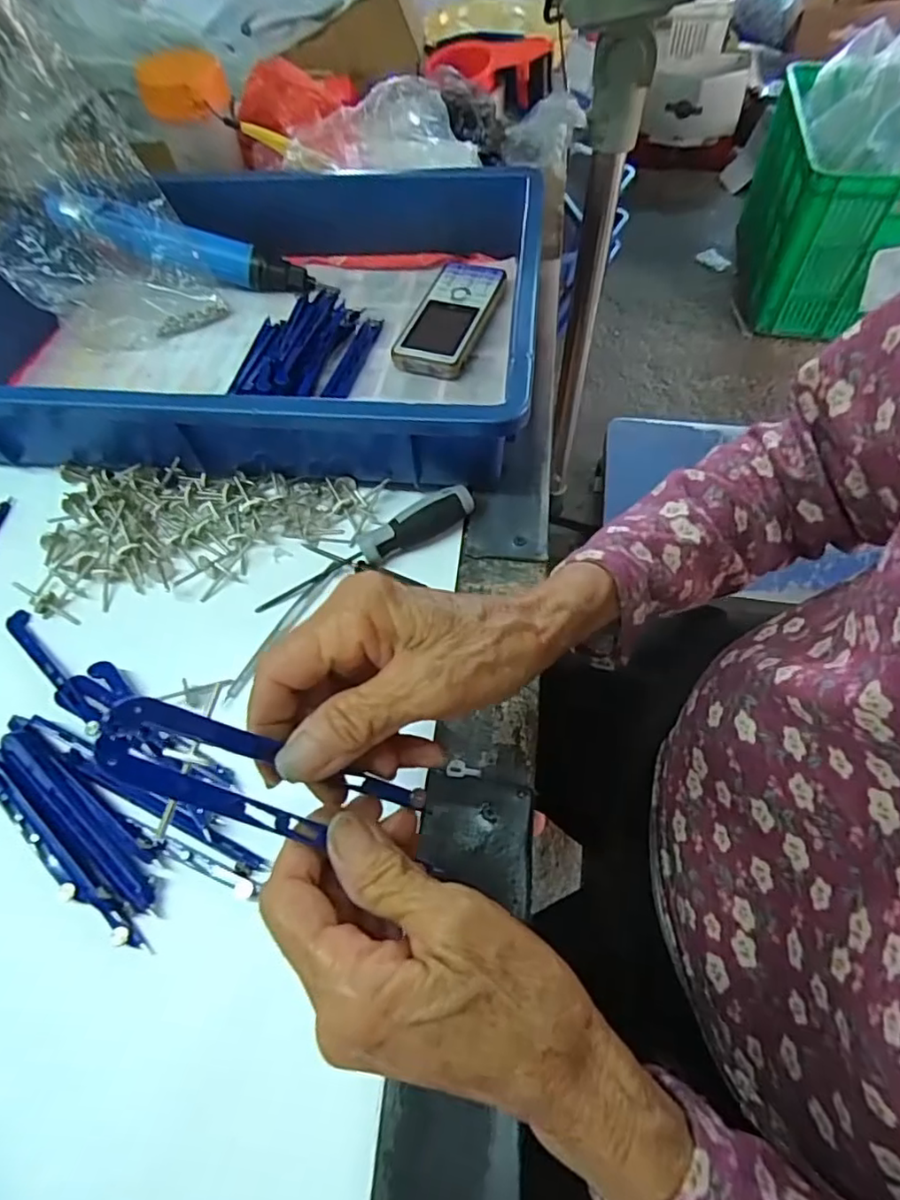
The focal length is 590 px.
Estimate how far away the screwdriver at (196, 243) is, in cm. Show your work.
Edge pixels: (43, 201), (311, 290)
True size parallel to the image plane: about 23.8 cm
Size in the image = sqrt((311 - 43)^2 + (290 - 201)^2) = 282 px
Distance = focal length * true size / size in the image = 590 * 23.8 / 282 = 49.8 cm
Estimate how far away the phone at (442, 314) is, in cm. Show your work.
Edge pixels: (480, 264), (415, 374)
True size parallel to the image plane: about 10.2 cm
Size in the image = sqrt((480 - 415)^2 + (374 - 264)^2) = 128 px
Distance = focal length * true size / size in the image = 590 * 10.2 / 128 = 47.0 cm
